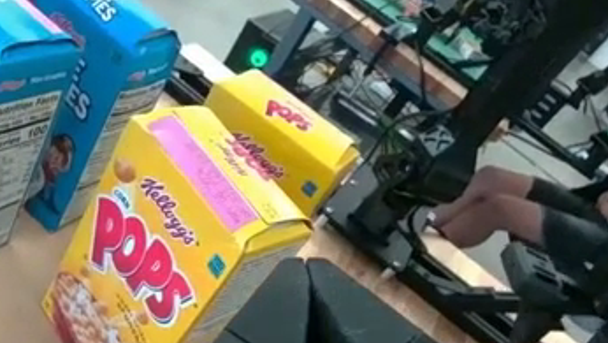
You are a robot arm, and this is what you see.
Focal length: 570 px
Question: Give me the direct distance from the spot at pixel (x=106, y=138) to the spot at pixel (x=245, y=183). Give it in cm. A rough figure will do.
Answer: 10 centimetres

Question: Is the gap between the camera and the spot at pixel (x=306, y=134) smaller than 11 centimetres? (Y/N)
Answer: N

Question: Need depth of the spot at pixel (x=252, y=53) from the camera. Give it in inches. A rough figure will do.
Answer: 90 inches

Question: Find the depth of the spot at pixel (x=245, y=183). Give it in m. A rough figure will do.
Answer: 0.21 metres

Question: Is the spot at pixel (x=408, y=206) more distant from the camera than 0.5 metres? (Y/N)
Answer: Y

